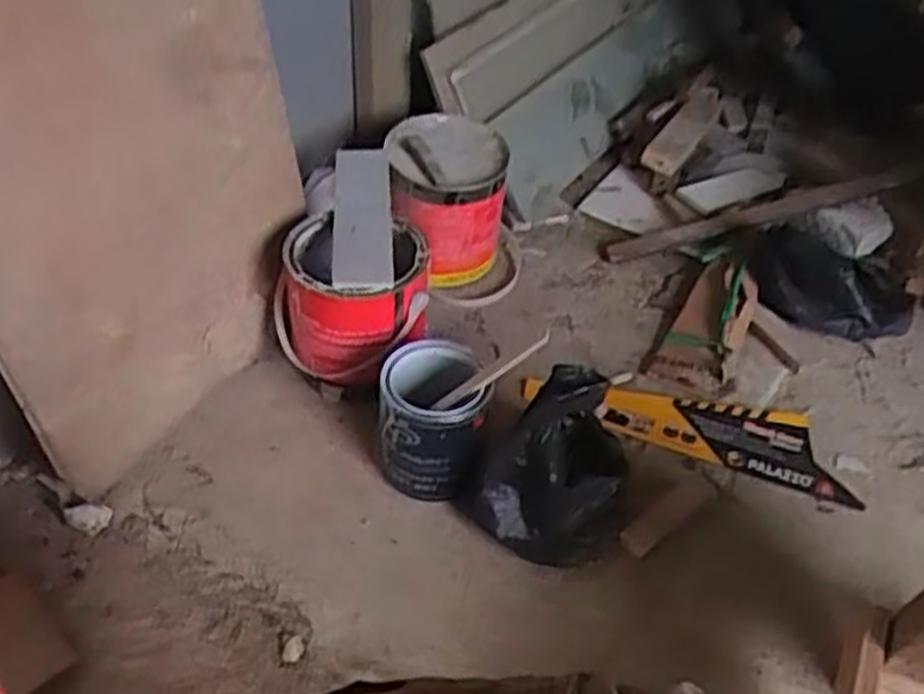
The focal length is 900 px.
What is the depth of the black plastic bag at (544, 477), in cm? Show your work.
Opposite edges: (610, 382), (489, 534)
True span ≈ 18.9 cm
Span in the image = √((610 − 489)² + (534 − 382)²) = 194 px
Distance from the camera = focal length × true span ÷ span in the image = 900 × 18.9 ÷ 194 = 87.7 cm
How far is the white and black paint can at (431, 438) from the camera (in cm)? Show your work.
Opposite edges: (435, 338), (435, 501)
True span ≈ 16.4 cm
Span in the image = 501 − 338 = 163 px
Distance from the camera = focal length × true span ÷ span in the image = 900 × 16.4 ÷ 163 = 90.6 cm
